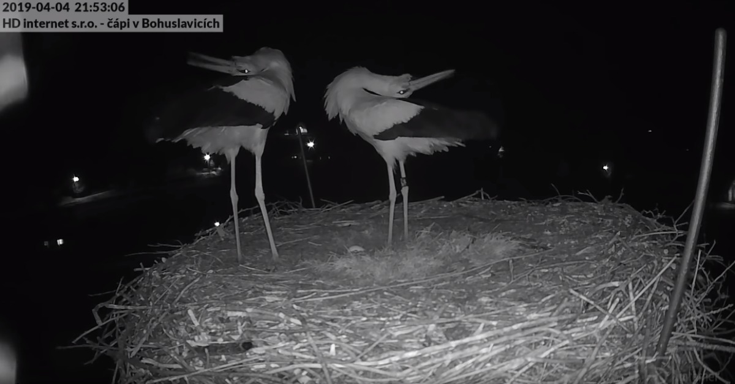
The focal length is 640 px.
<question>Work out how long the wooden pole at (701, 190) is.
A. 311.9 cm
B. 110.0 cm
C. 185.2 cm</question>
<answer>B</answer>
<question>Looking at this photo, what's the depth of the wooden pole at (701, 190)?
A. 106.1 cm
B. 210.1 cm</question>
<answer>B</answer>
